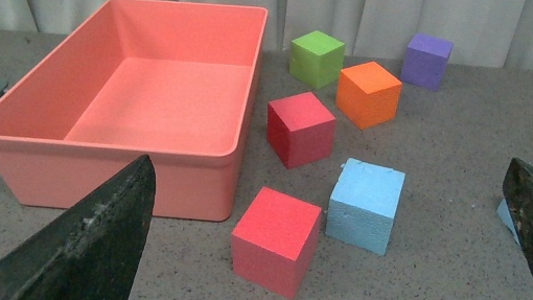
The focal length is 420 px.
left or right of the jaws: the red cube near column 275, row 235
left
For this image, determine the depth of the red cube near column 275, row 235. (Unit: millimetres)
344 mm
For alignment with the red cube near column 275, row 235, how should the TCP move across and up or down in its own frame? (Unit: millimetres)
left 20 mm and down 206 mm
